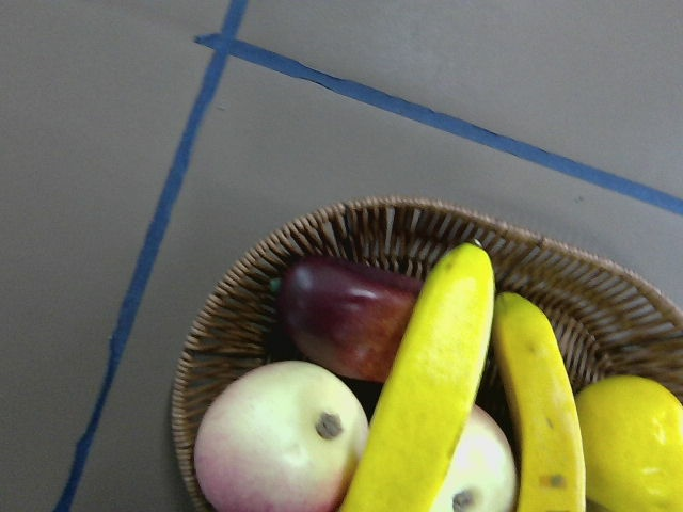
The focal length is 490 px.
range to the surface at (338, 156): 30 centimeters
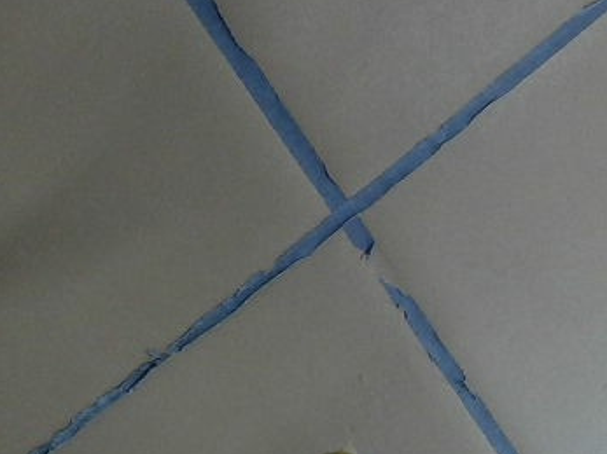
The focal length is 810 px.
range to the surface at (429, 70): 39 centimeters
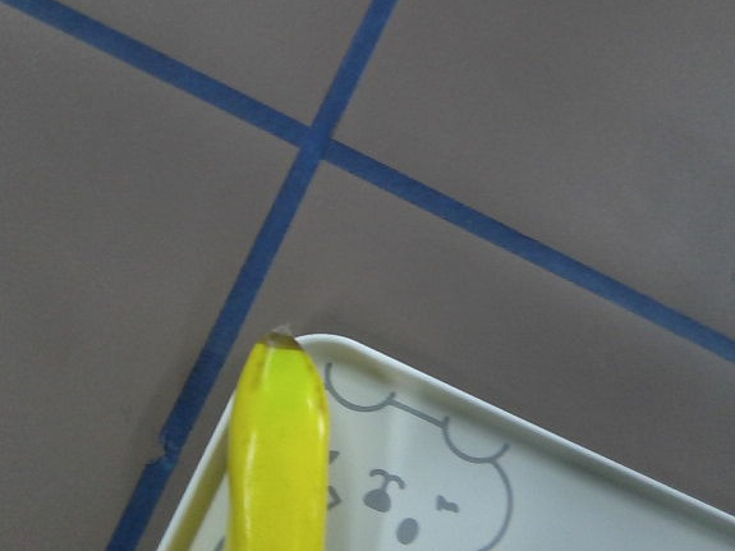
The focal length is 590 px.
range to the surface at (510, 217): 26 centimeters
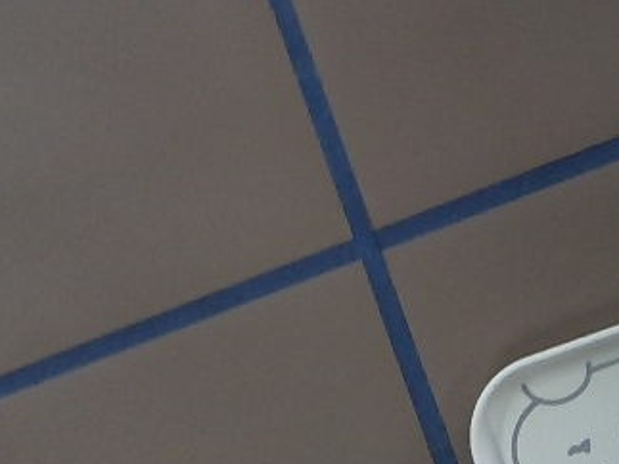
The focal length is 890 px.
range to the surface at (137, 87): 42 centimeters
